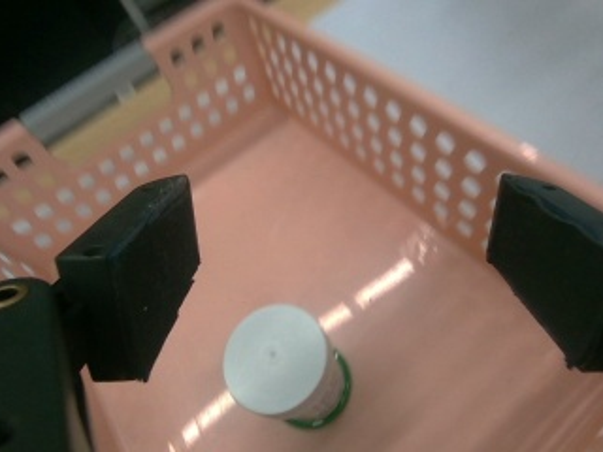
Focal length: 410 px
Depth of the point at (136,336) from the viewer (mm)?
77 mm.
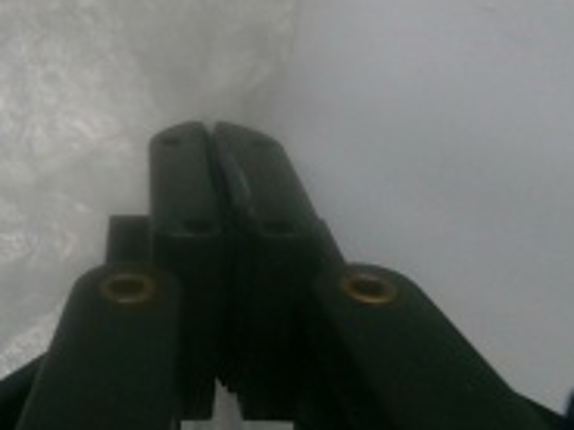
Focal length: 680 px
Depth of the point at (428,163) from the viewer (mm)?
133 mm.
